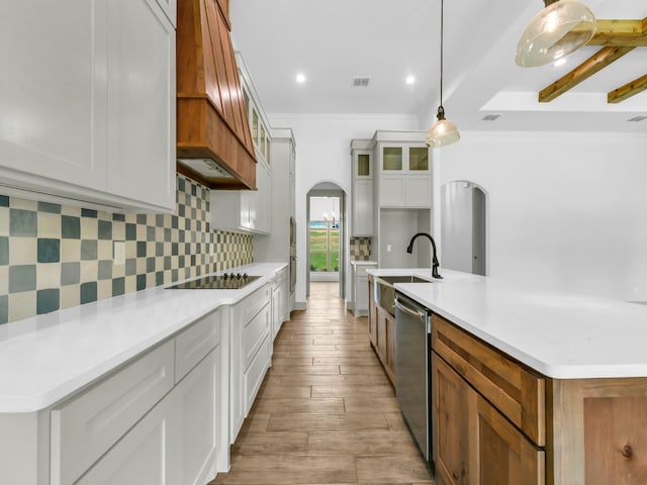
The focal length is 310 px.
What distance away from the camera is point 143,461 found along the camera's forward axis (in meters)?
0.91

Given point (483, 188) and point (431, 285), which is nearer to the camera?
point (431, 285)

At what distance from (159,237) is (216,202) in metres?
0.86

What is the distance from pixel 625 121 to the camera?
196 inches

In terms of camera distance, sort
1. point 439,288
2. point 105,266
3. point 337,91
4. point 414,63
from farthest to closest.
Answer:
point 337,91, point 414,63, point 439,288, point 105,266

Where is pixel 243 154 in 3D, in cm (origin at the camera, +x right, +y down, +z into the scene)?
(-61, -67, 232)

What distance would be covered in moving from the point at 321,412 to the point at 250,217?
1.88 metres

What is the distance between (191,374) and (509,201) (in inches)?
227

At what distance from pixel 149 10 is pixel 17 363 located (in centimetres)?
139

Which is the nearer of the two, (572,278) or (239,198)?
(239,198)

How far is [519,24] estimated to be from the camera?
2.72 meters

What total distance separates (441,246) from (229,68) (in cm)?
455

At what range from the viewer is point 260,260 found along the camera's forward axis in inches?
178

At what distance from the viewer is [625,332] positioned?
92 cm

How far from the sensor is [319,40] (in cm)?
345

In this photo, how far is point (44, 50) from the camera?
2.65 ft

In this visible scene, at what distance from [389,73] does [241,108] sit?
2635mm

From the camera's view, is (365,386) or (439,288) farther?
(365,386)

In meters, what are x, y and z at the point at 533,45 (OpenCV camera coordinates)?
(1.10, -1.03, 1.60)

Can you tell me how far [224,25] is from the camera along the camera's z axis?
2.17 meters

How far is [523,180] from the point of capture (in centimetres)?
542

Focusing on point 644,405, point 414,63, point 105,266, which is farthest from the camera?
point 414,63

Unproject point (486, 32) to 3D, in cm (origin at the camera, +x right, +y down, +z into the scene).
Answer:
(165, -212, 309)
